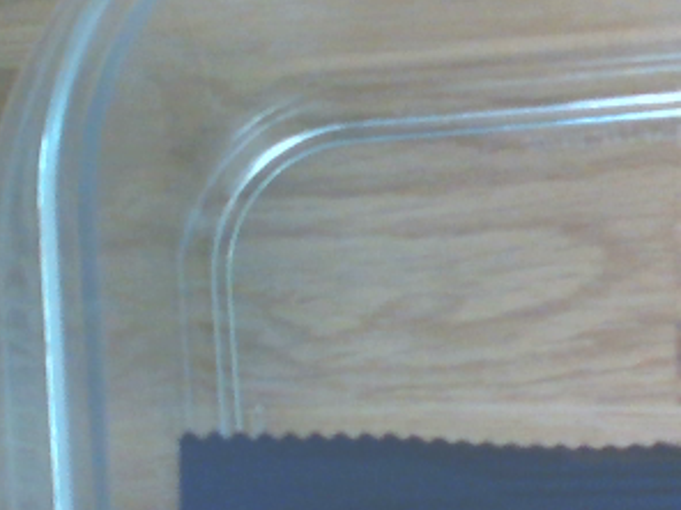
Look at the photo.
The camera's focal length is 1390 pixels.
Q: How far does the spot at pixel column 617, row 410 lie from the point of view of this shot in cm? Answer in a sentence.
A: The camera is 22.1 cm from the spot at pixel column 617, row 410.
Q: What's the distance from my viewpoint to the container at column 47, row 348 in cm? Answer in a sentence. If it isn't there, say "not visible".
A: The depth is 21.3 cm.
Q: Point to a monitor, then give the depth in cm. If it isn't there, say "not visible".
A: not visible
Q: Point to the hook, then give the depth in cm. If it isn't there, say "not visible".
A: not visible
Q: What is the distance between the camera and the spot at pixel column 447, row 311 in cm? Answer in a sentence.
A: That's 22.0 cm.
